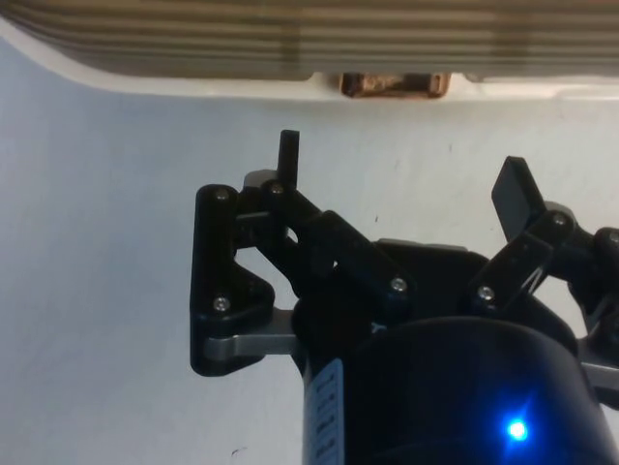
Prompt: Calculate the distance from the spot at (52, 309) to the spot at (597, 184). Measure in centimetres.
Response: approximately 41.7 centimetres

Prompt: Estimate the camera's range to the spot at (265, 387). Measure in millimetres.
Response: approximately 495 millimetres

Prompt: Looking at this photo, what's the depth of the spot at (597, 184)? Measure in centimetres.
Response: approximately 42.1 centimetres

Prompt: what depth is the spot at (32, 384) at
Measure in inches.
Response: approximately 19.3 inches

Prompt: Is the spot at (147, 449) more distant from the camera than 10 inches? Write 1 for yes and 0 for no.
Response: 1

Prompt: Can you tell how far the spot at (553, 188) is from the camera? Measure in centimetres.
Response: approximately 42.2 centimetres

